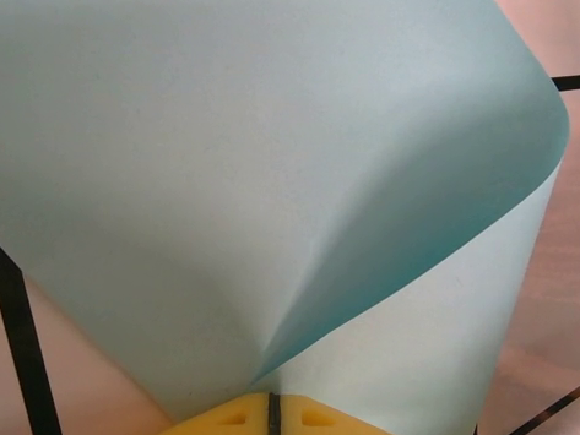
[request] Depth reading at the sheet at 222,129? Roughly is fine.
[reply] 8 centimeters
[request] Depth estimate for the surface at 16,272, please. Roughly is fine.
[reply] 7 centimeters
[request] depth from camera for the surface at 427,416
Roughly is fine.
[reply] 12 centimeters
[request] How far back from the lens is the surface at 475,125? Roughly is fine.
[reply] 12 centimeters
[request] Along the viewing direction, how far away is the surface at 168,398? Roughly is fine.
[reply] 8 centimeters
